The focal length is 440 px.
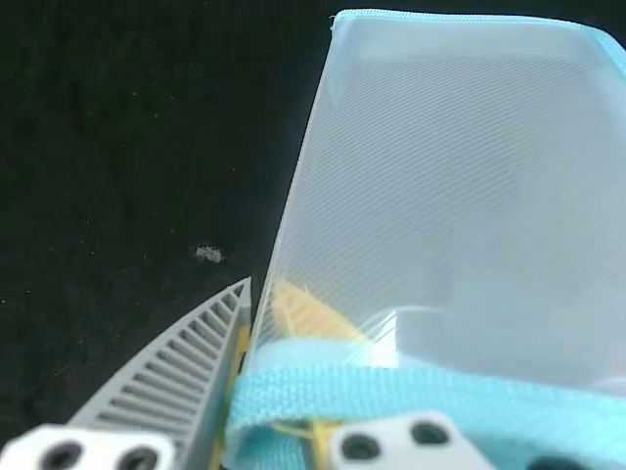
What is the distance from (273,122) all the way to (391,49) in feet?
0.239

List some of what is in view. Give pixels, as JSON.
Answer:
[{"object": "light-blue mesh pouch", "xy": [440, 196]}]

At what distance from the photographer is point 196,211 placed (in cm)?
23.8

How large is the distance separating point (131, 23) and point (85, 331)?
0.163 metres

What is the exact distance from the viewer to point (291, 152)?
9.45 inches

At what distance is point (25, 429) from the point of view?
23.3 cm

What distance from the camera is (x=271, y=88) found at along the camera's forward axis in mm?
239

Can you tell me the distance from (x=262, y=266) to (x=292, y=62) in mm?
111

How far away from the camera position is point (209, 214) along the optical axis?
0.782 feet

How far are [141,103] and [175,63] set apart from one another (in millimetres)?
28

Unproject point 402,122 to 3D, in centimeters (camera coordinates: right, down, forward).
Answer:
(5.1, -5.4, 22.6)

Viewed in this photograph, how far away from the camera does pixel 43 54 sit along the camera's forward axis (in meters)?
0.231

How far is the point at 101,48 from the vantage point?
0.233 m

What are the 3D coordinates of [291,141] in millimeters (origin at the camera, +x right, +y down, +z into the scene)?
(-5, -47, 240)

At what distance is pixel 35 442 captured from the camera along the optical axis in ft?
0.229
